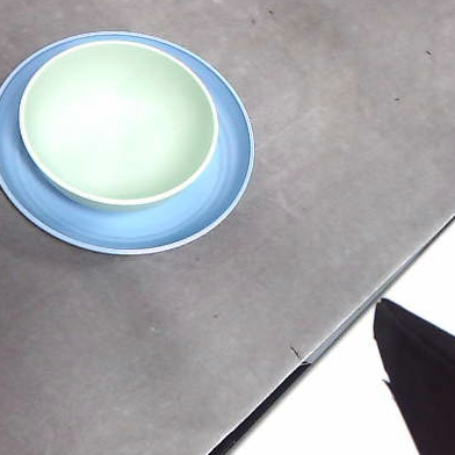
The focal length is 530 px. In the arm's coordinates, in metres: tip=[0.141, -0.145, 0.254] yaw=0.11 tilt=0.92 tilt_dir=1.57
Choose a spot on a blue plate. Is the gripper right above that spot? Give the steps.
Blue plate: pixel (185, 217)
Going straight down, the gripper lands at: (131, 441)
Gap right in the image: about 0.033 m
Gap up in the image: about 0.149 m
Image right, in the arm's axes = (cos(yaw), sin(yaw)) = (cos(0.11), sin(0.11)) = (0.994, 0.110)
Image up, in the arm's axes = (-sin(yaw), cos(yaw)) = (-0.110, 0.994)
Move = gap right * image right + gap up * image up = 0.033 * (0.994, 0.110) + 0.149 * (-0.110, 0.994) = (0.016, 0.152) m
Target = tip + move = (0.141, -0.145) + (0.016, 0.152) = (0.157, 0.007) m
Distance to move = sqrt(0.016^2 + 0.152^2) = 0.153 m
Lined up (within 0.02 m)? 0.153 >= 0.02, so no
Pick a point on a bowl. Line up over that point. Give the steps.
Bowl: pixel (120, 125)
Going straight down, the gripper lands at: (131, 441)
Gap right in the image: about -0.019 m
Gap up in the image: about 0.227 m
Image right, in the arm's axes = (cos(yaw), sin(yaw)) = (cos(0.11), sin(0.11)) = (0.994, 0.110)
Image up, in the arm's axes = (-sin(yaw), cos(yaw)) = (-0.110, 0.994)
Move = gap right * image right + gap up * image up = -0.019 * (0.994, 0.110) + 0.227 * (-0.110, 0.994) = (-0.044, 0.224) m
Target = tip + move = (0.141, -0.145) + (-0.044, 0.224) = (0.097, 0.079) m
Distance to move = sqrt((-0.044)^2 + 0.224^2) = 0.228 m
Lined up already (within 0.02 m)? 0.228 >= 0.02, so no
